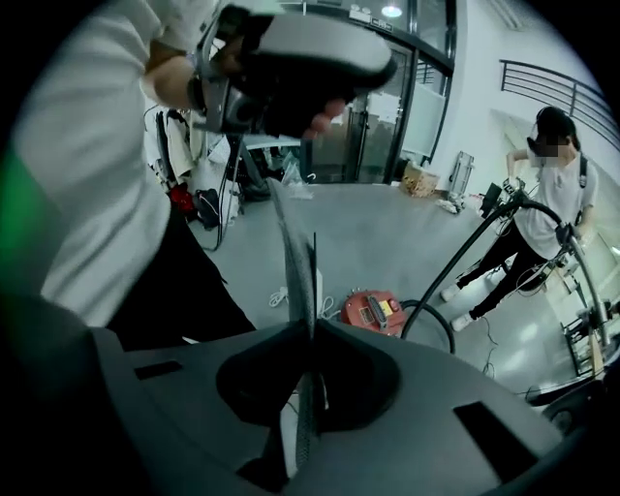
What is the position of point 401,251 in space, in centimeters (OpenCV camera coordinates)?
(93.5, 4.8, 138.0)

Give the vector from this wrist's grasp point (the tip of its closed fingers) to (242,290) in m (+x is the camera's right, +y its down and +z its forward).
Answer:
(-0.527, 0.285, 0.949)

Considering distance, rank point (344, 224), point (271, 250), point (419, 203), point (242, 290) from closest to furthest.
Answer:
point (242, 290) → point (271, 250) → point (344, 224) → point (419, 203)

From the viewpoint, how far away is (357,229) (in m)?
1.610

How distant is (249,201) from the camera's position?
202.7 centimetres

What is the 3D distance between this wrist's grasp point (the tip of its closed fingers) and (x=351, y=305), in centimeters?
49.2

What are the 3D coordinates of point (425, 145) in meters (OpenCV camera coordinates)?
(2.298, -2.031, 2.144)

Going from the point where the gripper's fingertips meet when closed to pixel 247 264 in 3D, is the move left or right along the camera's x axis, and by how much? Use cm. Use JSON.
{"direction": "left", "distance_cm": 55.8}

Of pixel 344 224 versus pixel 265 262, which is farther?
pixel 344 224

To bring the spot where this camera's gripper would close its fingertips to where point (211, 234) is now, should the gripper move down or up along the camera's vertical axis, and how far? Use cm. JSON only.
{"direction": "up", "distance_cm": 19.2}

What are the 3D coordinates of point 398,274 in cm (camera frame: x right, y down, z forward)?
(77.7, 24.8, 118.1)

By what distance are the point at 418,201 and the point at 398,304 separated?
99.65 inches

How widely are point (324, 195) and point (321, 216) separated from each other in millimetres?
587

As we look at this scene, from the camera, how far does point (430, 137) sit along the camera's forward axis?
6.584 ft

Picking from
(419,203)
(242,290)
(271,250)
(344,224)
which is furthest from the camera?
(419,203)

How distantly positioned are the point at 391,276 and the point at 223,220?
1.921m

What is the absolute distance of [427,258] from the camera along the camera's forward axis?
132.3 centimetres

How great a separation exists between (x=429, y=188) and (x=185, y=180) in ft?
12.996

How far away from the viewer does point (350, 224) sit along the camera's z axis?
166.9 centimetres

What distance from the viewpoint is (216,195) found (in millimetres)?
1531

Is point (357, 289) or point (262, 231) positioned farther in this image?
point (262, 231)

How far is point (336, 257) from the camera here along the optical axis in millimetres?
1315

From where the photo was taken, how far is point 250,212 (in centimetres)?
182.7

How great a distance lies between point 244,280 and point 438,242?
2.203 m

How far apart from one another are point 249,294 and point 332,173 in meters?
2.275

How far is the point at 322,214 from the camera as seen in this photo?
1790 millimetres

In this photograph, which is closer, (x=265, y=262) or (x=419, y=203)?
(x=265, y=262)
